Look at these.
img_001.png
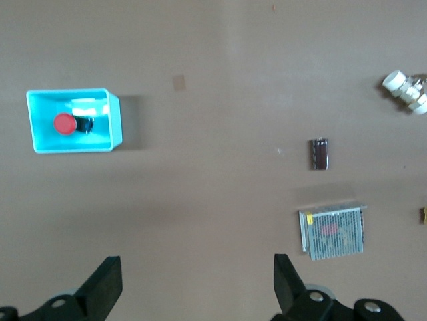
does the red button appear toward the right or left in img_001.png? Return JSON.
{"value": "left"}
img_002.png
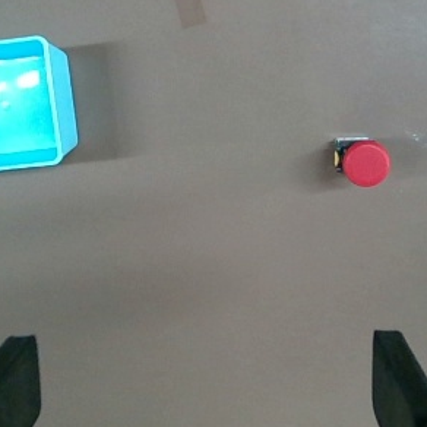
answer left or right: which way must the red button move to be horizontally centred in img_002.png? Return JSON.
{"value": "left"}
